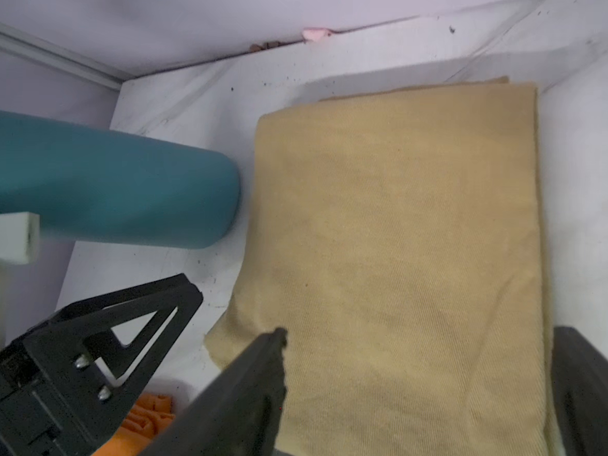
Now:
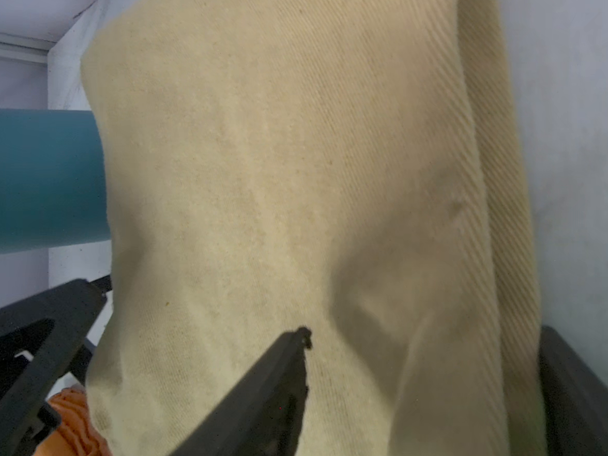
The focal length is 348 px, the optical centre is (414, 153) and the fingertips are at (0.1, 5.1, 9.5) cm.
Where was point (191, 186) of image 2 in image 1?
[348, 214]
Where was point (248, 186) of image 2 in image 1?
[398, 218]
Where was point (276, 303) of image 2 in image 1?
[408, 282]
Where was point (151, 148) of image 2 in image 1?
[318, 187]
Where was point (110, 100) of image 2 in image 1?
[286, 153]
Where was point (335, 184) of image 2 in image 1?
[463, 223]
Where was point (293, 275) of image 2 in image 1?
[427, 267]
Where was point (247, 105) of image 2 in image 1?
[406, 176]
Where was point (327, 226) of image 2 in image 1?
[455, 241]
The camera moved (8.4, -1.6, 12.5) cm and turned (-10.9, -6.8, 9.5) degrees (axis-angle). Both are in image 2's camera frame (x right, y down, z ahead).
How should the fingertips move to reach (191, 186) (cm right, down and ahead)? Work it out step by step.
Same point in image 1: (348, 214)
Lens distortion: small
With the camera's turn undone = (348, 214) rotated by (10.9, 6.8, -9.5) degrees = (396, 153)
Disparity in x = 396 - 191 = 205 px
Pixels from centre = 396 - 414 = -18 px
Depth = (focal length * move right - pixels from centre * move ahead) / disparity = (348 * 8.4 - (-18) * 12.5) / 205 = (2923.2 - (-225)) / 205 = 3148.2 / 205 = 15.4 cm
Right of the camera ~ -10.0 cm
Down from the camera ~ 1.3 cm
From the fingertips = (right, down, depth) - fingertips = (-10.0, 1.3, 15.4) - (0.1, 5.1, 9.5) = (-10.1, -3.8, 5.9) cm
Would the fingertips close on that exact spot? no
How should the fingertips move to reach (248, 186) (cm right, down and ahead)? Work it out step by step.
Same point in image 1: (398, 218)
Lens distortion: small
With the camera's turn undone = (398, 218) rotated by (10.9, 6.8, -9.5) degrees = (445, 150)
Disparity in x = 445 - 248 = 197 px
Pixels from centre = 445 - 414 = 31 px
Depth = (focal length * move right - pixels from centre * move ahead) / disparity = (348 * 8.4 - 31 * 12.5) / 197 = (2923.2 - 387.5) / 197 = 2535.7 / 197 = 12.9 cm
Right of the camera = (x - centre x) * depth / focal length = (248 - 414) * 12.9 / 348 = -6.2 cm
Down from the camera = (y - centre y) * depth / focal length = (186 - 153) * 12.9 / 348 = 1.2 cm
From the fingertips = (right, down, depth) - fingertips = (-6.2, 1.2, 12.9) - (0.1, 5.1, 9.5) = (-6.3, -3.9, 3.4) cm
Would the fingertips close on that exact spot? no
